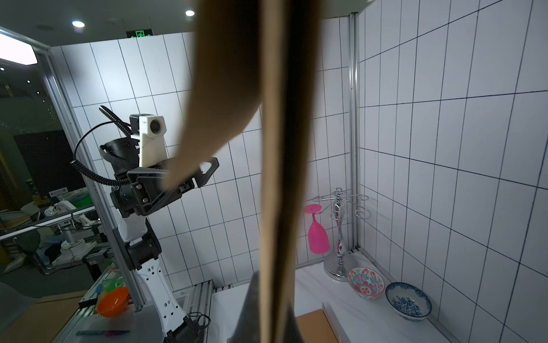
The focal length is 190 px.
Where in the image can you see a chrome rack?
[339,231]

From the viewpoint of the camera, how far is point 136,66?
630mm

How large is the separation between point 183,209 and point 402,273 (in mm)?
877

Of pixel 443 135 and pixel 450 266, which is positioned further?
pixel 450 266

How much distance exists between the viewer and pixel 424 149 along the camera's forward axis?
1.817ft

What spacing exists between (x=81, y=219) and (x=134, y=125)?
0.75m

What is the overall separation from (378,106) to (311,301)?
712 millimetres

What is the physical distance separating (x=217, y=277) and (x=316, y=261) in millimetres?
471

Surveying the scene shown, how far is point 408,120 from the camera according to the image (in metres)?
0.59

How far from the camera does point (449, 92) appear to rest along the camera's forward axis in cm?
46.3

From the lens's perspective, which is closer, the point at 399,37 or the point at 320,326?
the point at 399,37

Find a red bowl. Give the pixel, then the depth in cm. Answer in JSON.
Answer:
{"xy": [366, 283], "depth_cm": 72.4}

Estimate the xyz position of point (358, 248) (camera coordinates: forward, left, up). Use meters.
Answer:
(0.948, -0.458, -0.357)

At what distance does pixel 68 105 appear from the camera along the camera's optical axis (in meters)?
0.61

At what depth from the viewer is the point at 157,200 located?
30.8 cm

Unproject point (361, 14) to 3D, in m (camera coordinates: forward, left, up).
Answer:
(0.697, -0.349, 0.534)

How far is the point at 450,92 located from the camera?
18.16 inches

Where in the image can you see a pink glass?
(318, 237)

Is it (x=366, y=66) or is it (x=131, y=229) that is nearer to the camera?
(x=131, y=229)

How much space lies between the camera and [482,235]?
44.6cm

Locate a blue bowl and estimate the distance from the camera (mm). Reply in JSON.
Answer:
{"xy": [408, 299], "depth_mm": 642}
